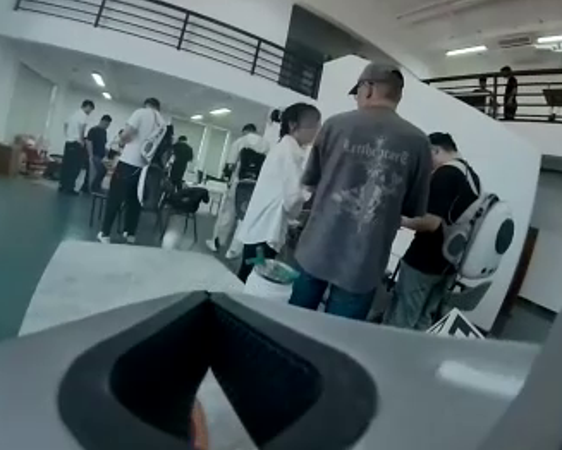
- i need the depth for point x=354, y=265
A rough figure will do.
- around 97 cm
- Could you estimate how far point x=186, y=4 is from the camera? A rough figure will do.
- around 325 cm
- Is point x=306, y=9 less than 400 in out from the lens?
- yep
